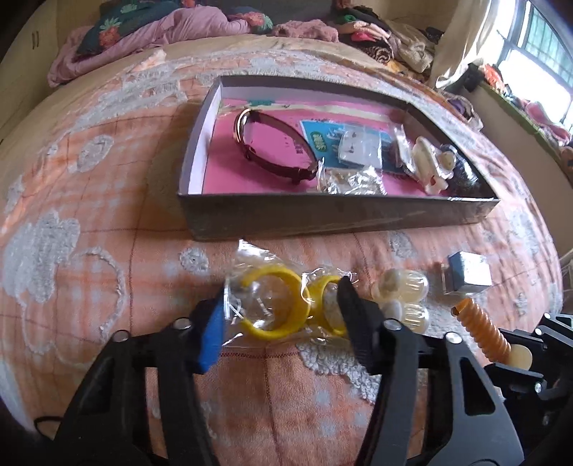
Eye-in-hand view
Question: Compute the depth of the spot at (364, 248) in camera coordinates. Measure in meters. No need to be exact.
Answer: 0.15

Question: From where this photo was taken, how far away is the spot at (261, 205)? Measure in meters. No need to be exact.
Answer: 0.11

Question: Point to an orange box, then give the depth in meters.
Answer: no orange box in this image

Question: Give a pixel on the open box, and its distance along the optical axis in meters.
Answer: (333, 219), 0.13 meters

